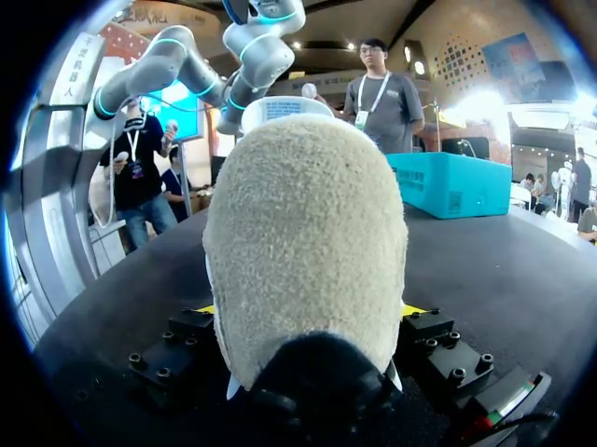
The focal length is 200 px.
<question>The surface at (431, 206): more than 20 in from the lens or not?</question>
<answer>no</answer>
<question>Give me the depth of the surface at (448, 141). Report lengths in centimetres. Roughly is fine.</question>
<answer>The camera is 466 cm from the surface at (448, 141).</answer>
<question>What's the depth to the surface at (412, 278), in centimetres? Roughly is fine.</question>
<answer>Estimated at 18 cm.</answer>
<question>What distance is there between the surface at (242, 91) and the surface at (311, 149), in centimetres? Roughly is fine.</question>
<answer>49 cm or so.</answer>
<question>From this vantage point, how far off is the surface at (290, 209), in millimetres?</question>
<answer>The surface at (290, 209) sits about 45 mm away.</answer>
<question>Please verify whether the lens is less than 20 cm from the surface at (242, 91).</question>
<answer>no</answer>
